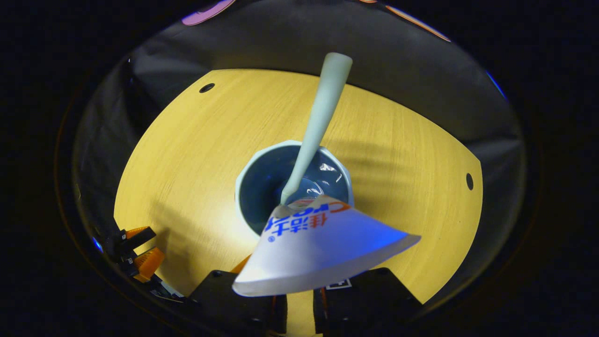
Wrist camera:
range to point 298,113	273 mm
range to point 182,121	278 mm
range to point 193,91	324 mm
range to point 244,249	192 mm
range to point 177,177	229 mm
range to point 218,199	218 mm
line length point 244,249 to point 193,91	514 mm
